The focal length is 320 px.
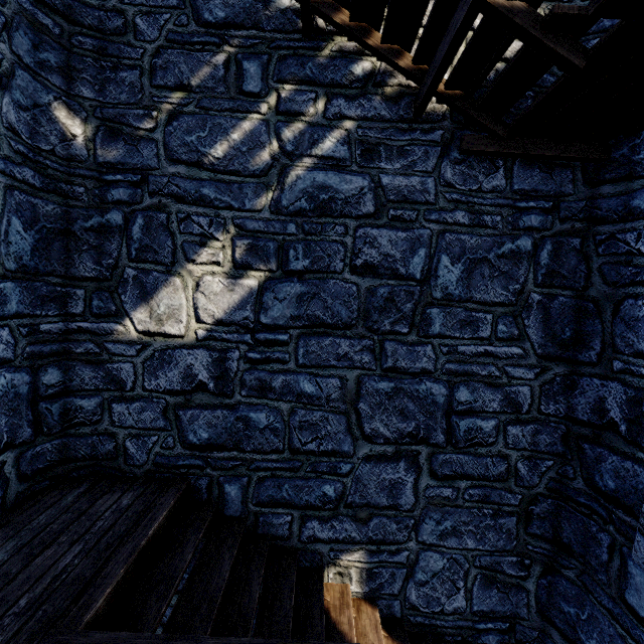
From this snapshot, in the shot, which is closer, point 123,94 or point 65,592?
point 65,592

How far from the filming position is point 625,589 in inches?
121

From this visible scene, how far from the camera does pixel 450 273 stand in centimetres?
373

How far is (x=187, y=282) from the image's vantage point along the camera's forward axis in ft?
12.2

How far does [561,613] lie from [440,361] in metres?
3.21

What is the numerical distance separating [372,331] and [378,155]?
78.7 inches

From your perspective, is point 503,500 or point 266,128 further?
point 503,500

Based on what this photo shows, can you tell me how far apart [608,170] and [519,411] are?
2800mm

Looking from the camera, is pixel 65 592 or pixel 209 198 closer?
pixel 65 592

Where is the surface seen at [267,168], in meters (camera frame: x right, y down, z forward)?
(-0.62, -1.73, 3.64)

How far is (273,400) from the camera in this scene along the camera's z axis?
381cm

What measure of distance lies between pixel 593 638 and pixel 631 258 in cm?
396

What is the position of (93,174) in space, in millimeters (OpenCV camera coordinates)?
(-2558, -1647, 3598)

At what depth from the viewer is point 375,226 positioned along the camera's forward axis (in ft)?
12.1

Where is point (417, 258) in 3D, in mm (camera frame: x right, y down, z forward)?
(1097, -737, 3715)

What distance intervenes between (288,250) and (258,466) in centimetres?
259

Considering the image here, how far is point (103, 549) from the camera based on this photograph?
276cm

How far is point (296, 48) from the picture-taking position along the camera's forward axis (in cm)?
356

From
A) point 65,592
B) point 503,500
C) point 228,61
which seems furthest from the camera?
point 503,500

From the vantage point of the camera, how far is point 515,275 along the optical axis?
147 inches

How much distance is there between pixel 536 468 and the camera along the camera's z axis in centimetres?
386

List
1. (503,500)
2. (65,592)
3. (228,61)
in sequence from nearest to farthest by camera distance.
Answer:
1. (65,592)
2. (228,61)
3. (503,500)

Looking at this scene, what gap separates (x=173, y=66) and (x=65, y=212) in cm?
200
